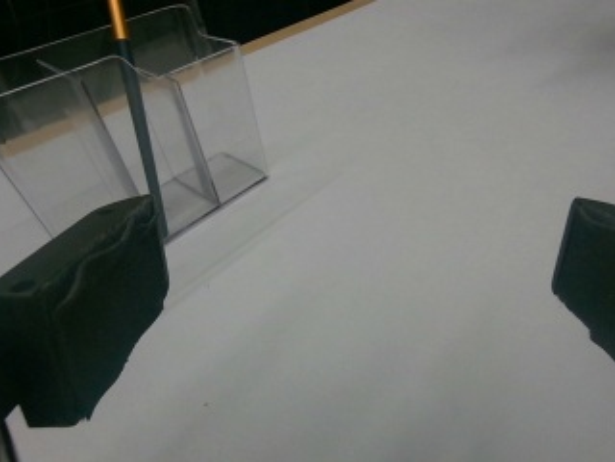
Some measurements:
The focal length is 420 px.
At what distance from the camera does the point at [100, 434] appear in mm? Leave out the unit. 159
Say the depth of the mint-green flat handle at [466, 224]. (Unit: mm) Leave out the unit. mint-green flat handle not found
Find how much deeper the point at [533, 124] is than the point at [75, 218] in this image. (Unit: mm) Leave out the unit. 94
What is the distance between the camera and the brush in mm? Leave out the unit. 210
